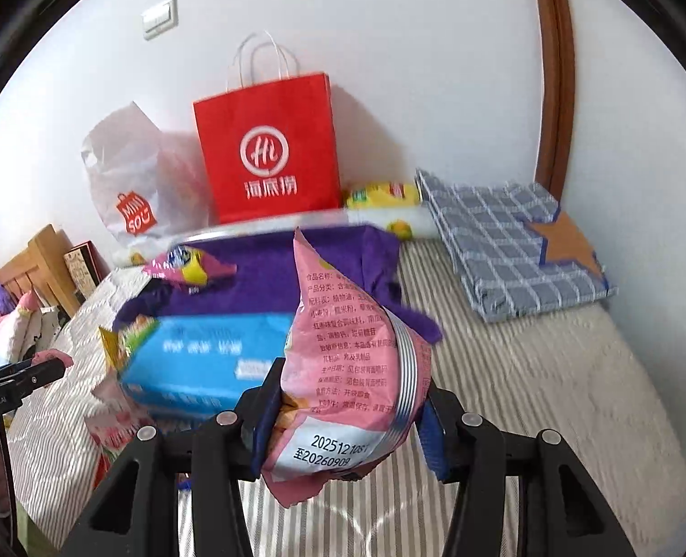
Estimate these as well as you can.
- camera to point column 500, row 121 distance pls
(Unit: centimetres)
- Point column 500, row 121 sits about 44 cm away.
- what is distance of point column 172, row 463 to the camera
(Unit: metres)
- Its depth is about 0.06 m.
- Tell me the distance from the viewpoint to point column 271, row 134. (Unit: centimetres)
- It's about 39 cm away.
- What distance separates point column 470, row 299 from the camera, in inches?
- Its depth is about 12 in.
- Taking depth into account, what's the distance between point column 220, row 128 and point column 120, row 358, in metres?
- I'd say 0.37 m.
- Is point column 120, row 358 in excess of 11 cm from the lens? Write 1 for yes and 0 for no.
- 1
